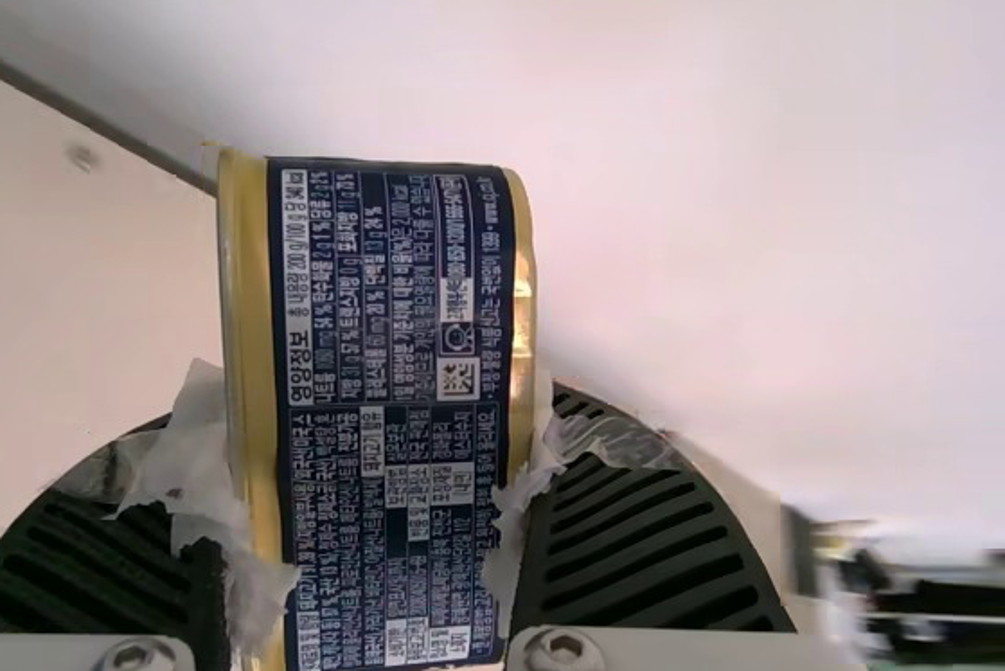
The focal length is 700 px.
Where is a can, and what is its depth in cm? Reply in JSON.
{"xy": [376, 279], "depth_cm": 10.3}
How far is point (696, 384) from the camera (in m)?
0.78
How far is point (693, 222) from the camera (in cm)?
52.6
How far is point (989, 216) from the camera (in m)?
0.50
